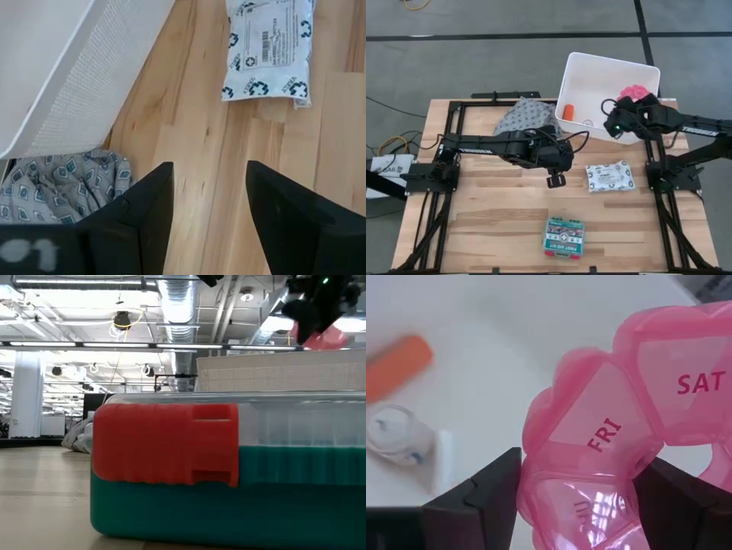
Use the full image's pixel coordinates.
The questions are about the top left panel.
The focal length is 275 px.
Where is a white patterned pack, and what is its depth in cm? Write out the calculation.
Position in the image: (270, 37)
Opposite edges: (230, 34), (311, 40)
Size in the image = sqrt((311 - 230)**2 + (40 - 34)**2) = 81 px
Actual size ~ 10.8 cm
Depth = focal length * actual size / size in the image = 275 * 10.8 / 81 = 36.7 cm
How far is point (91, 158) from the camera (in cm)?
40.3
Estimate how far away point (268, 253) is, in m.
0.086
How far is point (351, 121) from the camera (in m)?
0.348
